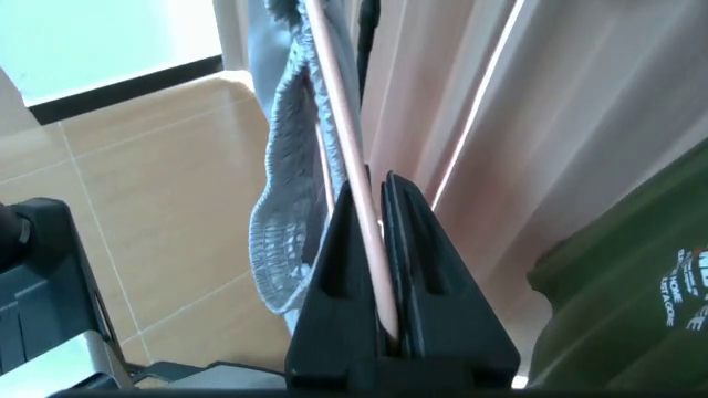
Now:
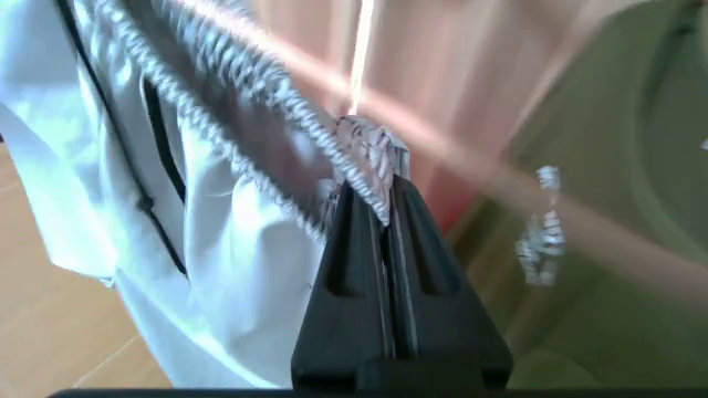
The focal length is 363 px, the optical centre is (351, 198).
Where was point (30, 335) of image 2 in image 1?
[149, 262]
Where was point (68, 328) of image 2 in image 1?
[177, 264]
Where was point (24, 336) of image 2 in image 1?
[145, 262]
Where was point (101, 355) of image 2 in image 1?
[199, 293]
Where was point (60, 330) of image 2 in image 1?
[171, 263]
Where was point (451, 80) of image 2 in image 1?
[602, 94]
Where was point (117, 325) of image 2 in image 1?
[215, 271]
